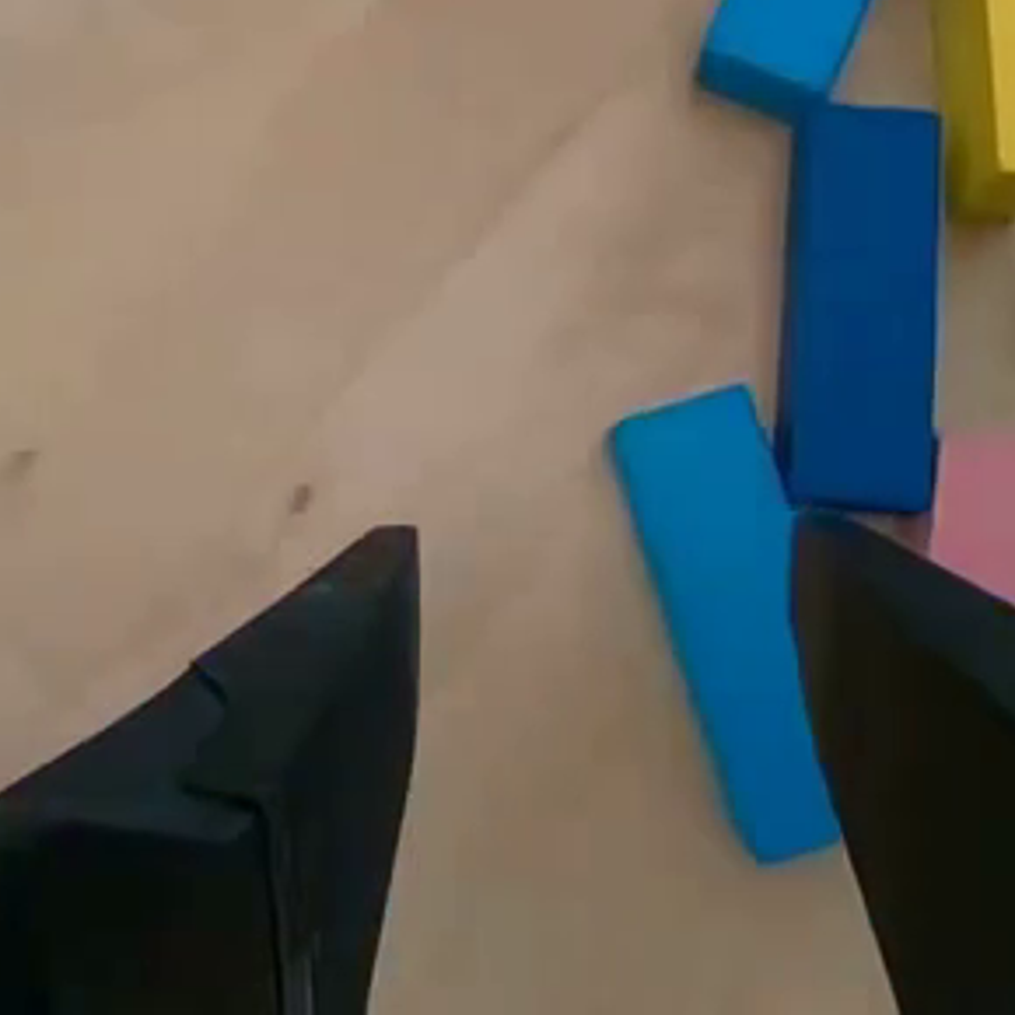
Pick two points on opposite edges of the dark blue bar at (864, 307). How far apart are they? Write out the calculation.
Physical span ≈ 2.6 cm
Edge pixels: (784, 304), (935, 311)
Span in the image = √((935 − 784)² + (311 − 304)²) = 151 px
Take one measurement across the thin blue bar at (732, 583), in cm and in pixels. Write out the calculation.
Physical span ≈ 7.5 cm
Edge pixels: (679, 403), (812, 853)
Span in the image = √((812 − 679)² + (853 − 403)²) = 469 px
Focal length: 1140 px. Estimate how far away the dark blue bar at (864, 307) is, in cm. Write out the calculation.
Distance from the camera = focal length × physical span / span in the image = 1140 × 2.6 / 151 = 19.6 cm
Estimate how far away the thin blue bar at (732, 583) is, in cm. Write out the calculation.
Distance from the camera = focal length × physical span / span in the image = 1140 × 7.5 / 469 = 18.2 cm
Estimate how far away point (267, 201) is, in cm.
21.3
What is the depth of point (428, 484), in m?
0.20
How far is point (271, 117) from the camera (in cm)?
21.6
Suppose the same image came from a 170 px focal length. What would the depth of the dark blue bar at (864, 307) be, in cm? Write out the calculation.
Distance from the camera = focal length × physical span / span in the image = 170 × 2.6 / 151 = 2.9 cm
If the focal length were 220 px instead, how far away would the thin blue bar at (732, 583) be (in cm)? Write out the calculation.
Distance from the camera = focal length × physical span / span in the image = 220 × 7.5 / 469 = 3.5 cm
